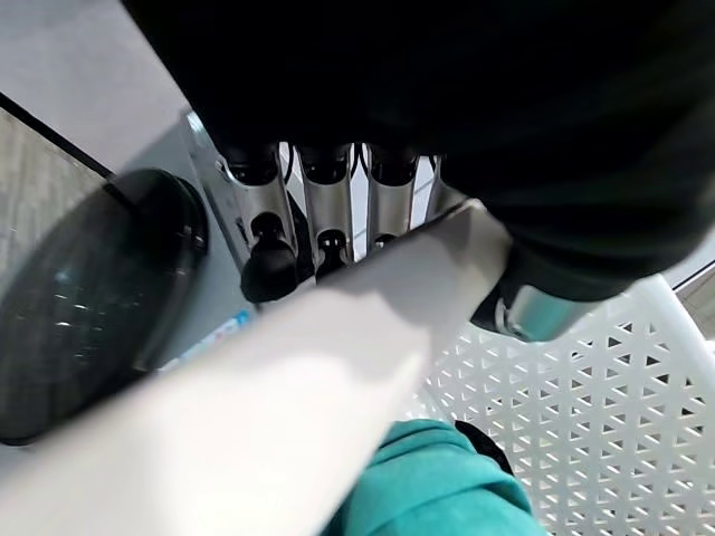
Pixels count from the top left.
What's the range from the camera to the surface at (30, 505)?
44 mm
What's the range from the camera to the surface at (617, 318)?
176 mm
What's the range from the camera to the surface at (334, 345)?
65 mm
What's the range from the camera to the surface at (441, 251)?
82 mm
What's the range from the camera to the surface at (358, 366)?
66 mm
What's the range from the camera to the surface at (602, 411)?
194 mm
